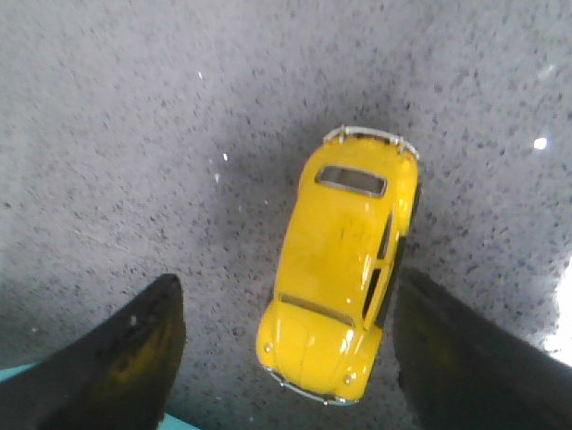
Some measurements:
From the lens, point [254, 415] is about 8.3in away.
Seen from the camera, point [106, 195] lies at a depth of 9.5in.
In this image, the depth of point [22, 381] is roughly 2.6in.
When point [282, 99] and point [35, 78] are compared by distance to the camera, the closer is point [282, 99].
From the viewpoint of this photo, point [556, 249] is 6.9in away.
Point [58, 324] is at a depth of 9.7in.
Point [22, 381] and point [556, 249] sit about 7.0in from each other.
